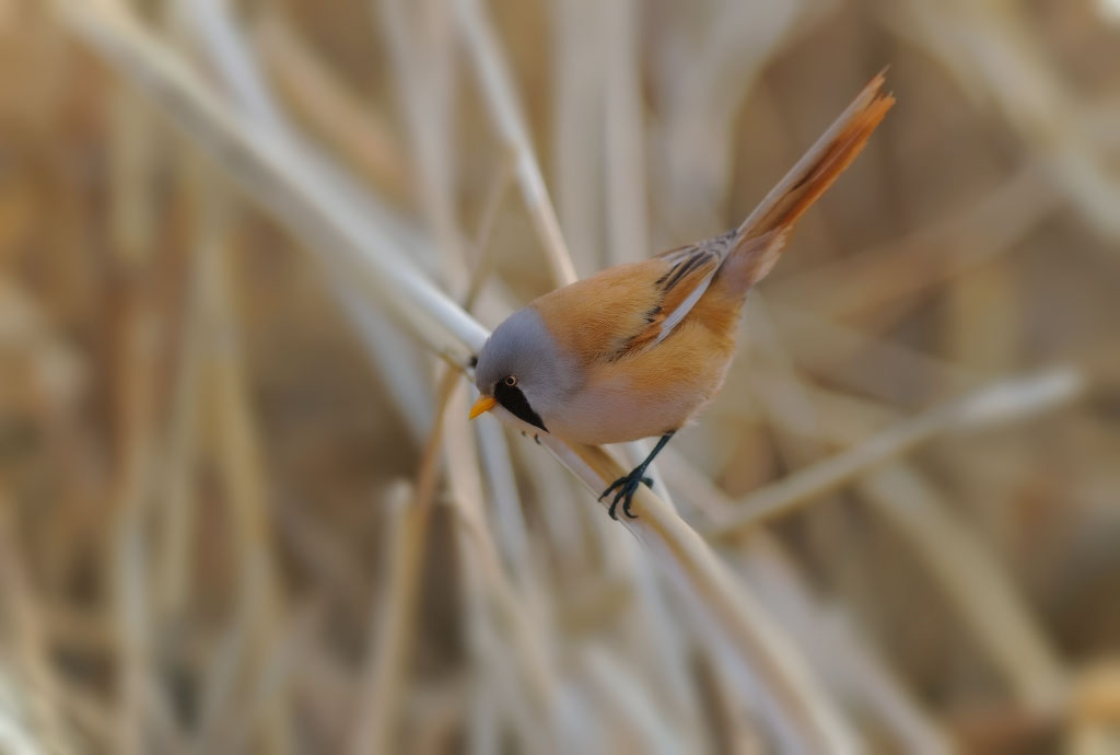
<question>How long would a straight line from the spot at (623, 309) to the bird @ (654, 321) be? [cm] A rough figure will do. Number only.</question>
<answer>1</answer>
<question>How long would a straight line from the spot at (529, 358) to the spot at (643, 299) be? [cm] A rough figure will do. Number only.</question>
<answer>4</answer>
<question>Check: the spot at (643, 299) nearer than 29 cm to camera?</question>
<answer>No</answer>
